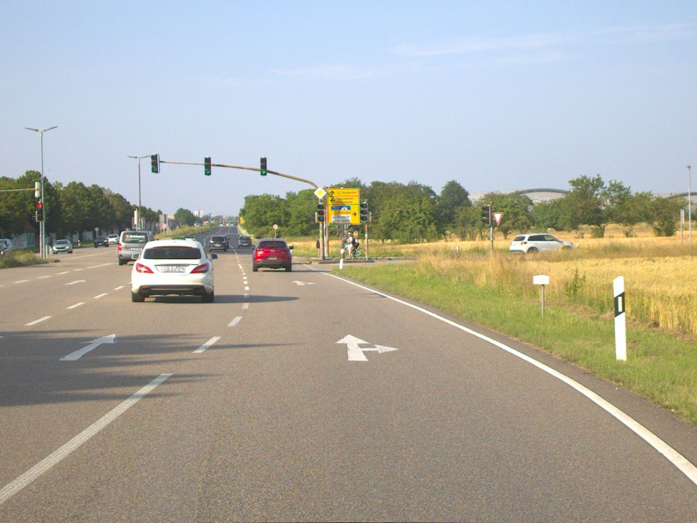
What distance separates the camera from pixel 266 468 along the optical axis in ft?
32.3

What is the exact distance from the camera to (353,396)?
14213 mm

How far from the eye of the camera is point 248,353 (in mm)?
19331

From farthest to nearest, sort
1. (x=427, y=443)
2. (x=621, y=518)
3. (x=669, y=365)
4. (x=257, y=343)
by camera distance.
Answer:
(x=257, y=343) > (x=669, y=365) > (x=427, y=443) > (x=621, y=518)

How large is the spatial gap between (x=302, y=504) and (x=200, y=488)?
84 centimetres

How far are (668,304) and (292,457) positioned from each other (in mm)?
15843

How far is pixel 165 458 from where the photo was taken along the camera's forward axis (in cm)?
1029

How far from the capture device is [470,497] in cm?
887

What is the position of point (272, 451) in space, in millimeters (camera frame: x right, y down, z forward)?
(-543, 1348, 10660)

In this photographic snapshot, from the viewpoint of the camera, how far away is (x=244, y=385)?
49.9ft

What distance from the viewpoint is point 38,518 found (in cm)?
801

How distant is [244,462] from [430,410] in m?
3.48

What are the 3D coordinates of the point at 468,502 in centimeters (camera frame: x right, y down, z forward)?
(69, 137, 859)

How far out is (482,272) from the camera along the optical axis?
44.4m

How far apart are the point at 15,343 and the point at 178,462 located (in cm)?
1108

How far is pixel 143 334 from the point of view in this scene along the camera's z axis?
75.2 ft

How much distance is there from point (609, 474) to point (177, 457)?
116 inches

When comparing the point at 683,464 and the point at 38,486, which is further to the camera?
the point at 683,464

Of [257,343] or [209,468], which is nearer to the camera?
[209,468]

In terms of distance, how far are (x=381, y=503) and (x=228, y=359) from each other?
1005 cm

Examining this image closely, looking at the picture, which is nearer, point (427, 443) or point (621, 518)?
point (621, 518)

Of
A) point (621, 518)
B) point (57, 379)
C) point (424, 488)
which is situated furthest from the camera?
point (57, 379)

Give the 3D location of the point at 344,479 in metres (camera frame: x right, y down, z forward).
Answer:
(-0.02, 1.37, 9.44)
